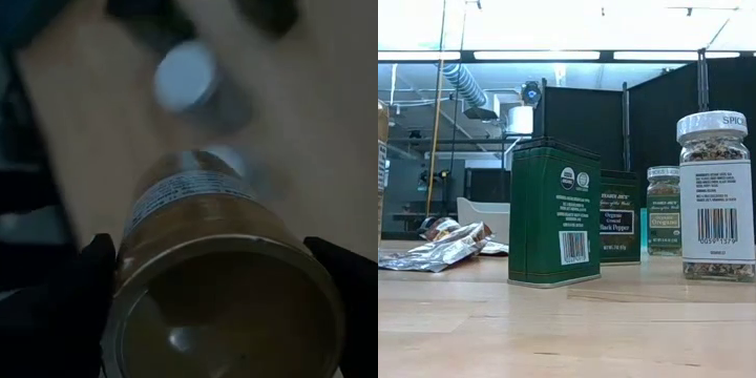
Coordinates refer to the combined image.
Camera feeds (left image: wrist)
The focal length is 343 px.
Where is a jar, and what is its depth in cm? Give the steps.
Position in the image: (221, 284)
Endpoints: (119, 263), (320, 263)
Span in the image = 320 - 119 = 201 px
Physical span: about 4.7 cm
Depth = focal length * physical span / span in the image = 343 * 4.7 / 201 = 8.0 cm
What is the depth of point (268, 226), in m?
0.082
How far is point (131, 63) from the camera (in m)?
0.395
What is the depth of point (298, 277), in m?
0.083
